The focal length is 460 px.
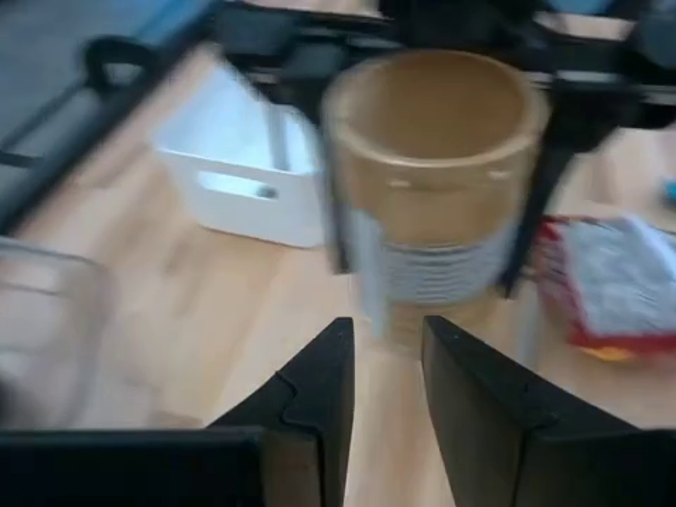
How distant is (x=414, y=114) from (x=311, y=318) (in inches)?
7.79

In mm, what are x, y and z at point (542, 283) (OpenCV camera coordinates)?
(149, 22, 325)

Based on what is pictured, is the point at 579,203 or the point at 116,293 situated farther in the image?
the point at 579,203

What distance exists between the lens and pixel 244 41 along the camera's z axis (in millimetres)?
173

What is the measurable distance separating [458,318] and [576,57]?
10.4 cm

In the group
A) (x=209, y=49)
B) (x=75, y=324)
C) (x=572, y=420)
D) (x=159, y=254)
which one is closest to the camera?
(x=572, y=420)

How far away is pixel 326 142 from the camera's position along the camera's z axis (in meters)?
0.175

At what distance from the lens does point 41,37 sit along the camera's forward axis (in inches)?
106.31

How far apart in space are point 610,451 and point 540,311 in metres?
0.302

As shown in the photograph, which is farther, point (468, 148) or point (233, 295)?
point (233, 295)

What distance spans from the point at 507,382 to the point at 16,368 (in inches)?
13.32

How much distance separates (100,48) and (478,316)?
0.549 m

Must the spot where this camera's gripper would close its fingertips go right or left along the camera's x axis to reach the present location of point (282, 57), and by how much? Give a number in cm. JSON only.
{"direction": "left", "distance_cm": 3.4}

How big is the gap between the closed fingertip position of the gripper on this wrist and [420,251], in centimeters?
3.4

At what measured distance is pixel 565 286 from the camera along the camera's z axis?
28.8 centimetres

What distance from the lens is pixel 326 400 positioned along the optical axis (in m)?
0.066

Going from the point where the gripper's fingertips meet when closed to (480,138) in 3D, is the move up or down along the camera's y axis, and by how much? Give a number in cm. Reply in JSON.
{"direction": "up", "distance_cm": 5.7}

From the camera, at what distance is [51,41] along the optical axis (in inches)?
104.52

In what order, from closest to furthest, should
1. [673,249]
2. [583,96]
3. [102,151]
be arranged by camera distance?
1. [583,96]
2. [673,249]
3. [102,151]

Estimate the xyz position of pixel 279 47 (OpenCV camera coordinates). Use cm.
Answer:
(-2.1, -7.6, 16.9)

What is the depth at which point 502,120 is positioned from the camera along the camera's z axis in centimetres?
13.7

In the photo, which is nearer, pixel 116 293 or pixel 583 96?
pixel 583 96

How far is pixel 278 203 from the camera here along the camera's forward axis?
1.074 feet

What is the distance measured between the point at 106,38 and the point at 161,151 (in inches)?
11.68

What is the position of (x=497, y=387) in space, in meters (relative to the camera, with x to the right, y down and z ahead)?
(0.025, 0.021, 0.069)

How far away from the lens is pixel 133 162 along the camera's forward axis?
0.446 metres

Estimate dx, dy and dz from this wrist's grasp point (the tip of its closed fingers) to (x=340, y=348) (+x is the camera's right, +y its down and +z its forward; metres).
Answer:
(-0.013, -0.002, -0.024)
